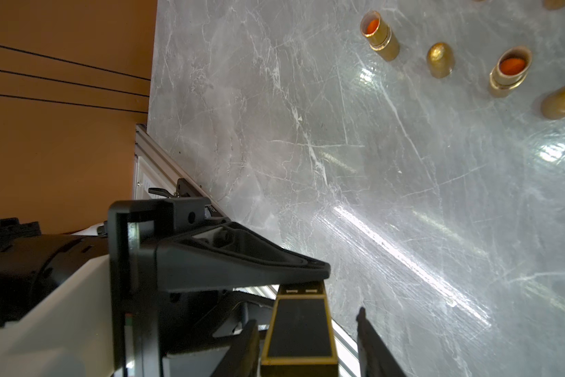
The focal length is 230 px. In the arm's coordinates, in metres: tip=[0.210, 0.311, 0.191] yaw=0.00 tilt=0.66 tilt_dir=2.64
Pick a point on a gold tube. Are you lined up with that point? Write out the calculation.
Gold tube: at (440, 54)
Where the gripper would land, going straight down: (406, 228)
Gap right in the image ~ 0.022 m
Gap up in the image ~ 0.139 m
Image right, in the arm's axes = (cos(yaw), sin(yaw)) = (cos(0.00), sin(0.00)) = (1.000, 0.000)
Image up, in the arm's axes = (-sin(yaw), cos(yaw)) = (0.000, 1.000)
Move = gap right * image right + gap up * image up = 0.022 * (1.000, 0.000) + 0.139 * (0.000, 1.000) = (0.022, 0.139) m
Target = tip + move = (0.210, 0.311) + (0.022, 0.139) = (0.232, 0.450) m
Distance to move = sqrt(0.022**2 + 0.139**2) = 0.141 m
Lined up (within 0.02 m)? 0.141 >= 0.02, so no
